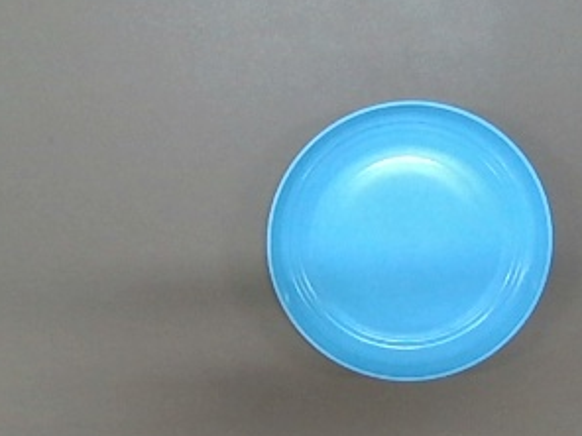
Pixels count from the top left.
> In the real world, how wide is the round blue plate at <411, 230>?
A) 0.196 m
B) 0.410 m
A) 0.196 m
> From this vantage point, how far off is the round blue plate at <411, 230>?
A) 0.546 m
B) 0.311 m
A) 0.546 m
